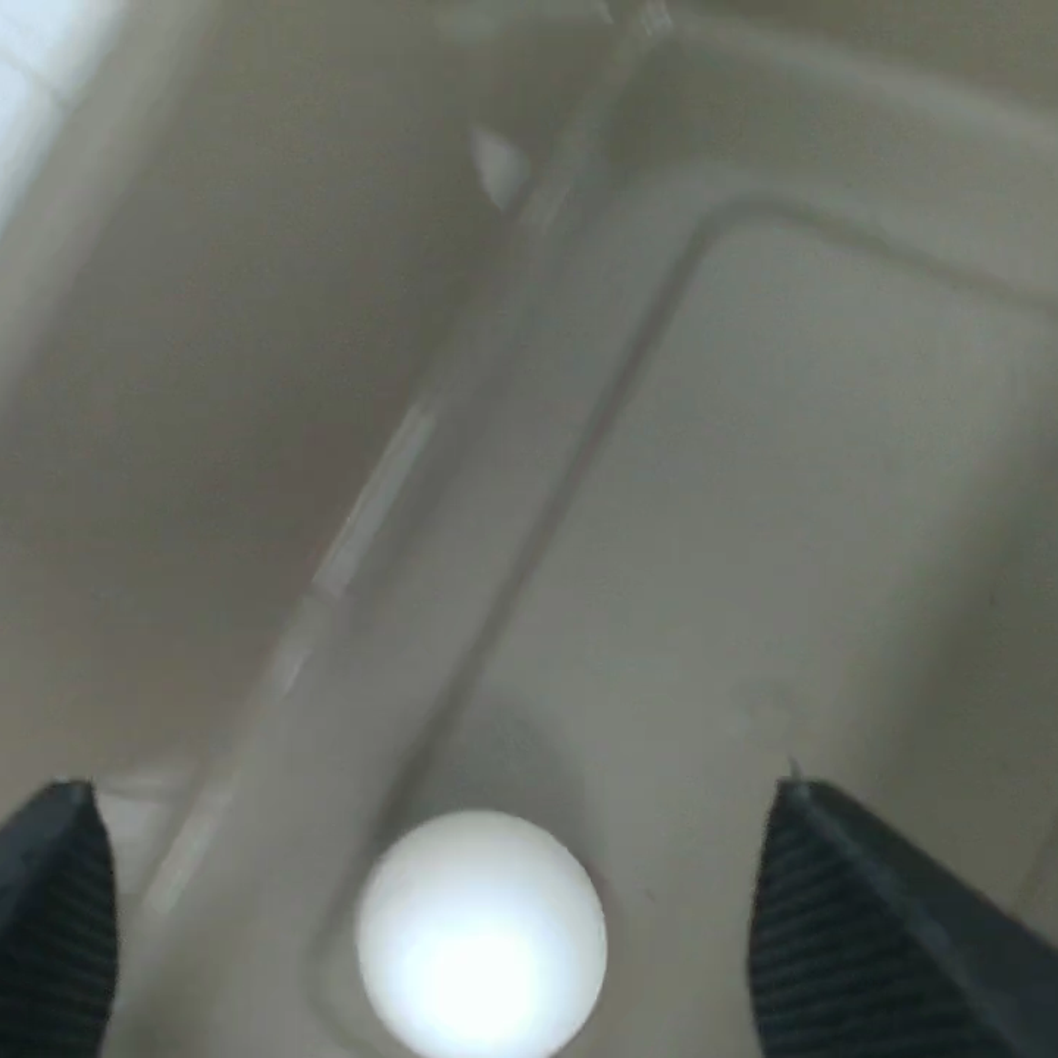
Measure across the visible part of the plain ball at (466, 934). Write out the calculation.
Physical span: about 4.5 cm
Endpoints: (356, 934), (606, 934)
Span in the image = 606 - 356 = 250 px
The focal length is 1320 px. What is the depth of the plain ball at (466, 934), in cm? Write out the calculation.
Distance from the camera = focal length * physical span / span in the image = 1320 * 4.5 / 250 = 23.8 cm
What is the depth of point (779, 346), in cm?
25.6
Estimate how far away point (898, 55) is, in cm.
25.5
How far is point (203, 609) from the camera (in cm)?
23.9
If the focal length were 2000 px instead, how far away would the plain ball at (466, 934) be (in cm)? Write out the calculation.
Distance from the camera = focal length * physical span / span in the image = 2000 * 4.5 / 250 = 36.0 cm
